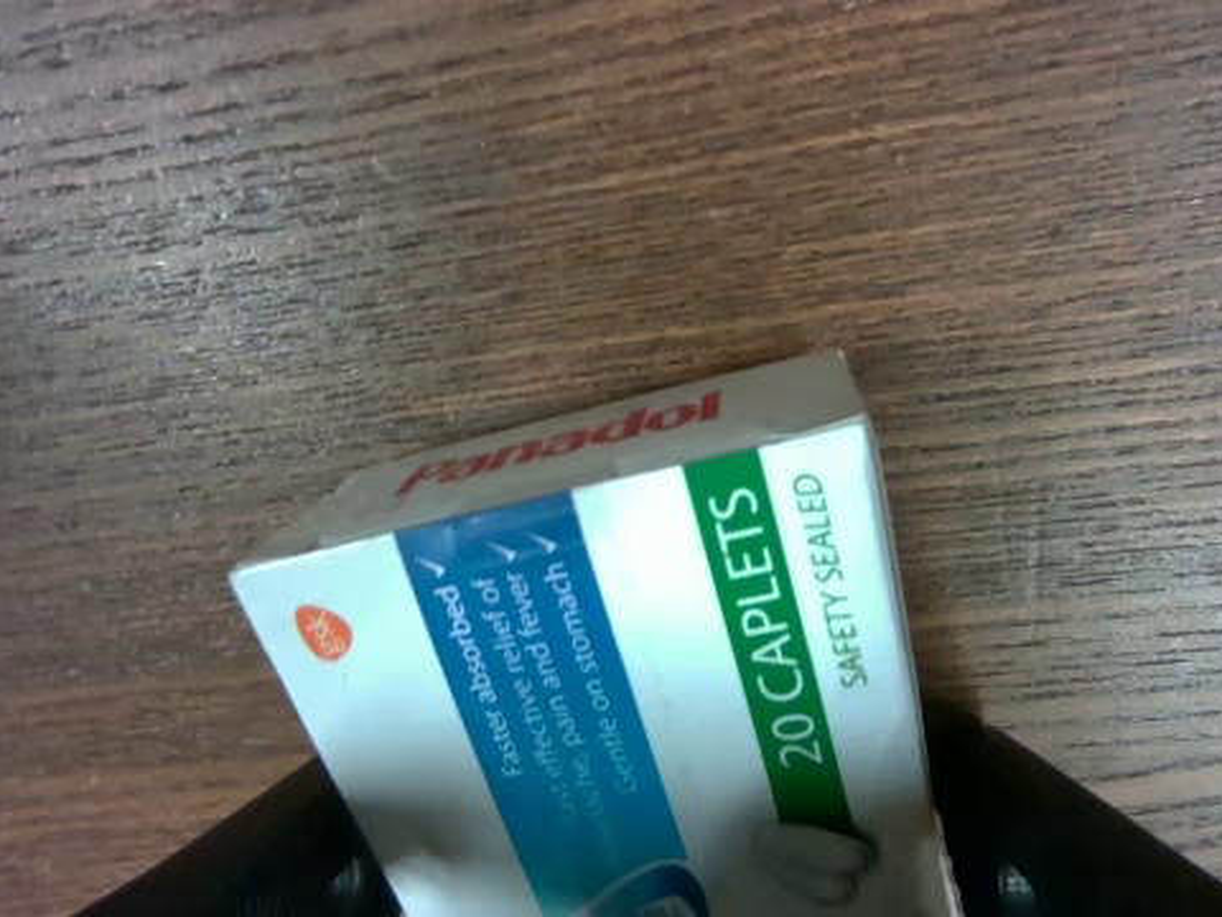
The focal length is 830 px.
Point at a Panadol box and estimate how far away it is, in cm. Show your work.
Location: (579, 610)
Edge pixels: (309, 729), (904, 630)
Apparent span = sqrt((904 - 309)^2 + (729 - 630)^2) = 603 px
Physical span ≈ 5.2 cm
Depth = focal length * physical span / apparent span = 830 * 5.2 / 603 = 7.2 cm
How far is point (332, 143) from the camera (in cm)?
7.7
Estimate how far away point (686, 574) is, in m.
0.065
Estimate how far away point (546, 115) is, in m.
0.076
